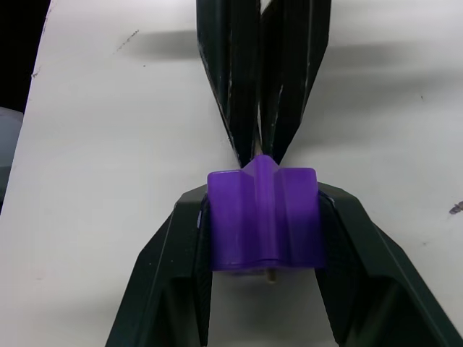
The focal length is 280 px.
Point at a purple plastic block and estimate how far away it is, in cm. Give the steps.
Position in the image: (264, 202)
Opposite edges: (262, 155), (268, 267)
Size in pixels = sqrt((268 - 262)^2 + (267 - 155)^2) = 112 px
Real size: about 3.0 cm
Depth = focal length * real size / size in pixels = 280 * 3.0 / 112 = 7.5 cm
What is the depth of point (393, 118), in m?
0.12
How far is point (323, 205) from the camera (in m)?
0.08
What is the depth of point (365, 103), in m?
0.12
